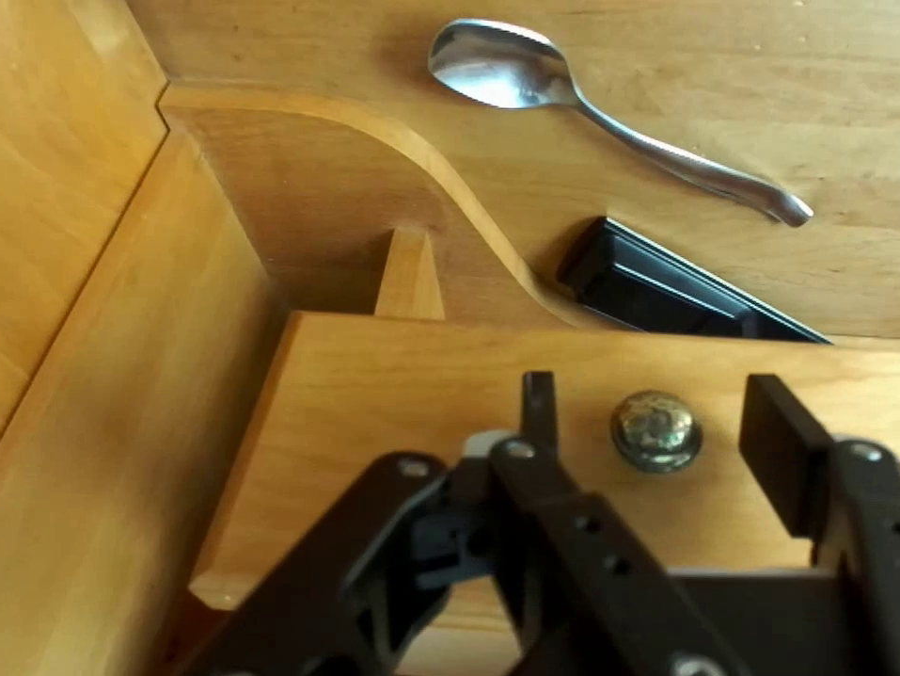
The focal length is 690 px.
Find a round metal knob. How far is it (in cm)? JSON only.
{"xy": [657, 432], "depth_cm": 16.3}
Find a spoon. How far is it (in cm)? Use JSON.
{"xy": [508, 70], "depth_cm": 28.2}
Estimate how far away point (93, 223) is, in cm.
27.3
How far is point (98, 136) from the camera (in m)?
0.27
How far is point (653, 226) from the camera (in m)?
0.37
